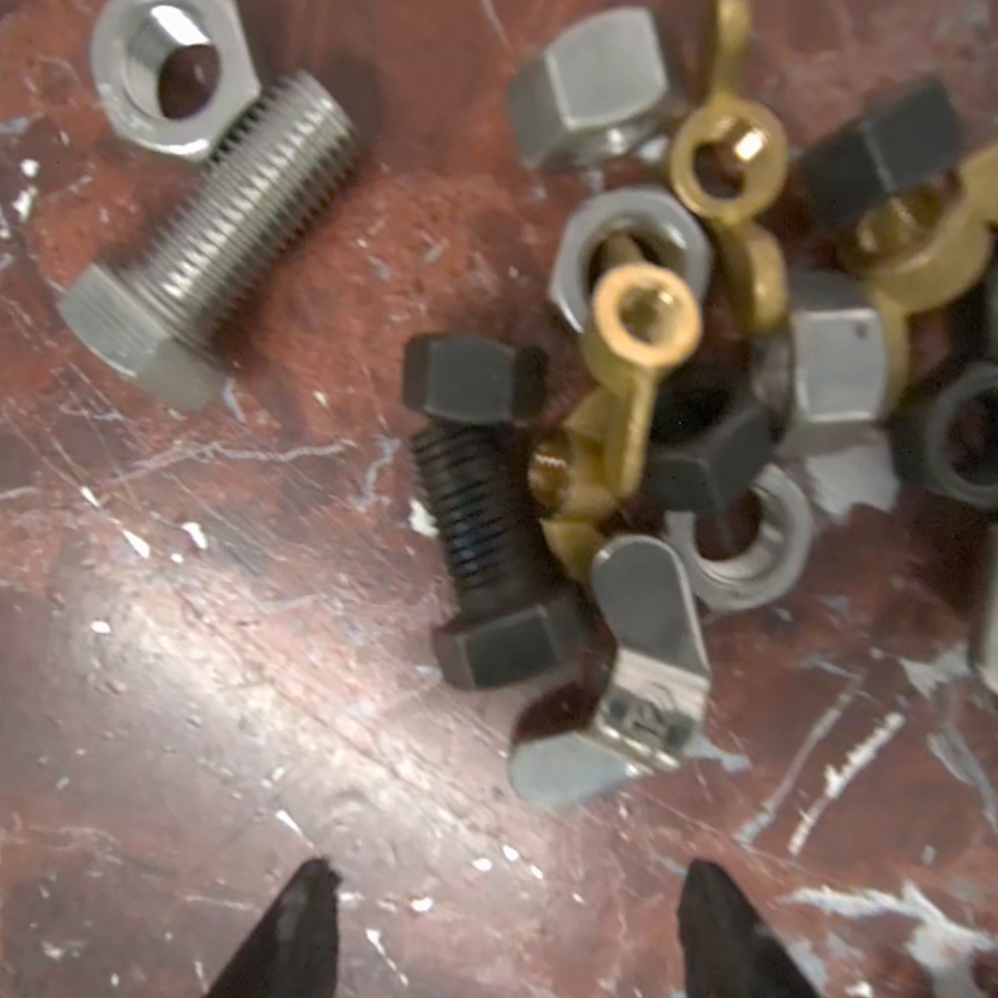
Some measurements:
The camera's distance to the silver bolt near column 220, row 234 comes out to 10.5 cm.
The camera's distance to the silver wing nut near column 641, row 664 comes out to 11.5 cm.
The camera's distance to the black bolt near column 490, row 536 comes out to 11.1 cm.
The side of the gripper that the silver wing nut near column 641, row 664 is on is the right.
